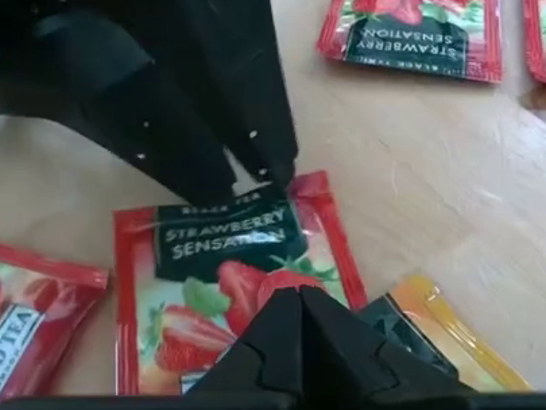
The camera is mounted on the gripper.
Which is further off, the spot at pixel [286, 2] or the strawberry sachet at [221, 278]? the spot at pixel [286, 2]
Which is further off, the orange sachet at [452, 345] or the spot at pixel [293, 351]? the orange sachet at [452, 345]
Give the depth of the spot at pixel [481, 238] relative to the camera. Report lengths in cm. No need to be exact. 12cm
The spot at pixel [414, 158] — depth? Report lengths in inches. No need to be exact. 5in
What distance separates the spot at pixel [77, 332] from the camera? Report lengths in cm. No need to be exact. 11cm
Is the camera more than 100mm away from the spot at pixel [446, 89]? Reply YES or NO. YES
